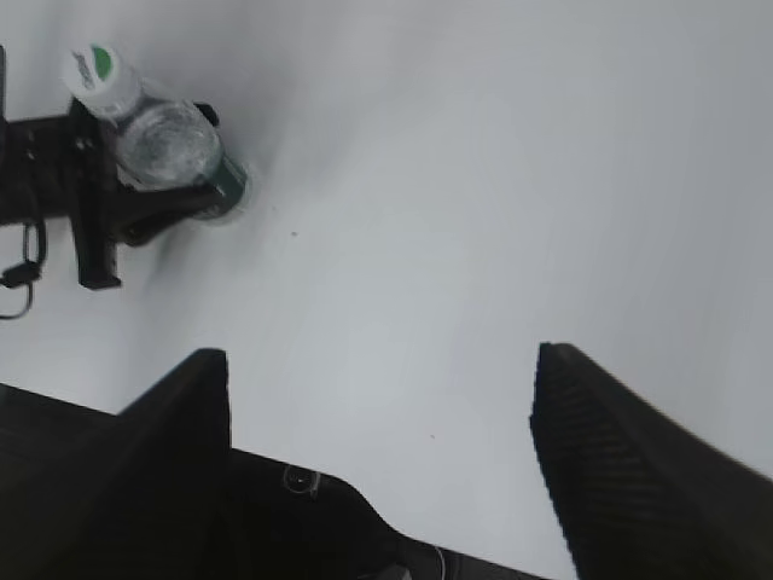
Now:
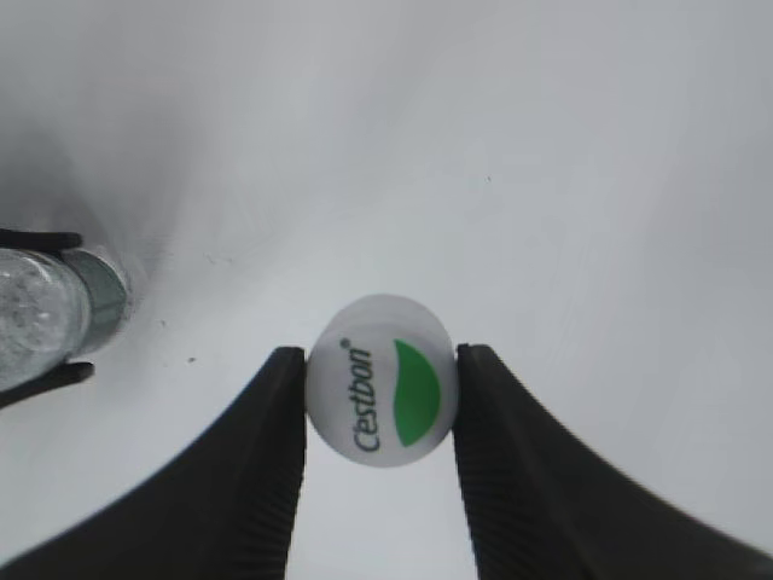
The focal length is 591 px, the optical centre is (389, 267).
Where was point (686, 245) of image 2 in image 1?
[670, 140]
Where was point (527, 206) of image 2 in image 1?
[537, 125]
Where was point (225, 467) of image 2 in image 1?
on the gripper
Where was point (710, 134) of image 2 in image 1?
[674, 60]
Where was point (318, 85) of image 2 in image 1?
[384, 66]
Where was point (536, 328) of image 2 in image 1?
[555, 213]
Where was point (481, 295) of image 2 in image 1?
[508, 192]
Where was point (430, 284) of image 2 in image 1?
[469, 187]
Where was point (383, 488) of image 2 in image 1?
[442, 349]
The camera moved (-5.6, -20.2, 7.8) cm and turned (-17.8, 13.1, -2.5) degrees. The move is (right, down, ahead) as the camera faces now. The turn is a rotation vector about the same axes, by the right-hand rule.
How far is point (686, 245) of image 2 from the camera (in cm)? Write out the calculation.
Match in image 1: (670, 140)
Lens distortion: small
With the camera's turn undone = (670, 140) rotated by (17.8, -13.1, 2.5) degrees = (549, -42)
Parallax in y = -42 - 245 = -287 px
Pixels from centre = -42 - 267 = -309 px
Depth = (focal length * move down - pixels from centre * move ahead) / parallax = (591 * (-20.2) - (-309) * 7.8) / (-287) = (-11938.2 - (-2410.2)) / (-287) = -9528 / (-287) = 33.2 cm
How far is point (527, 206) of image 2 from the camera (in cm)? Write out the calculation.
Match in image 1: (537, 125)
Lens distortion: small
With the camera's turn undone = (537, 125) rotated by (17.8, -13.1, 2.5) degrees = (419, -79)
Parallax in y = -79 - 206 = -285 px
Pixels from centre = -79 - 267 = -346 px
Depth = (focal length * move down - pixels from centre * move ahead) / parallax = (591 * (-20.2) - (-346) * 7.8) / (-285) = (-11938.2 - (-2698.8)) / (-285) = -9239.4 / (-285) = 32.4 cm
